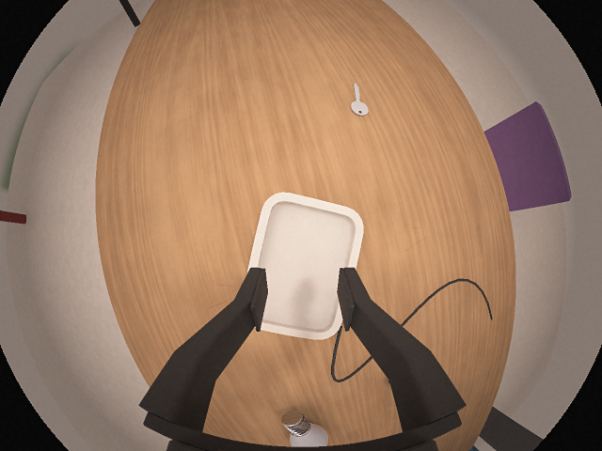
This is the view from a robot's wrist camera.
* **the tray at <305, 262> z distance from camera:** 18.1cm.
* **the key at <357, 104> z distance from camera:** 20.0cm.
* **the bulb at <304, 430> z distance from camera:** 13.7cm.
